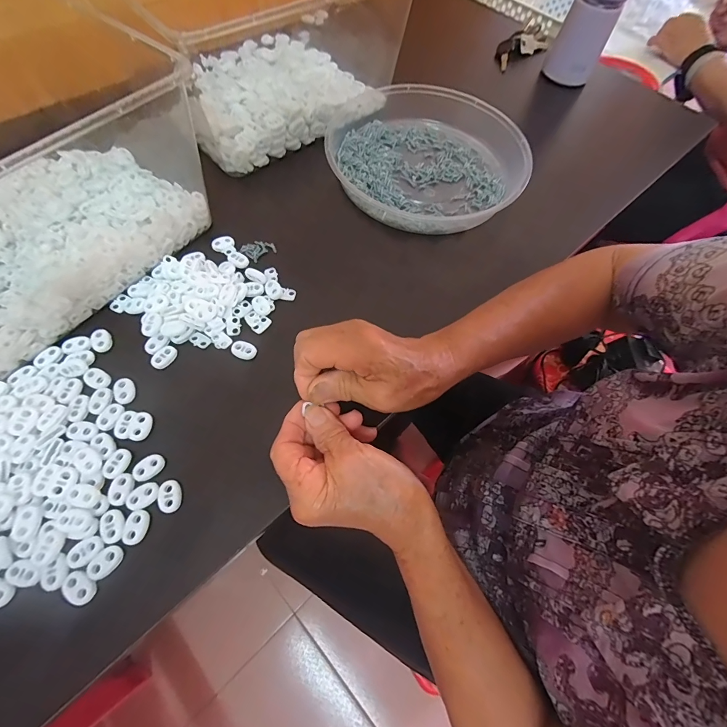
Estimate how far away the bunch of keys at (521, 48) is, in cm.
57.1
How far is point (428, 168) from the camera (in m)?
0.41
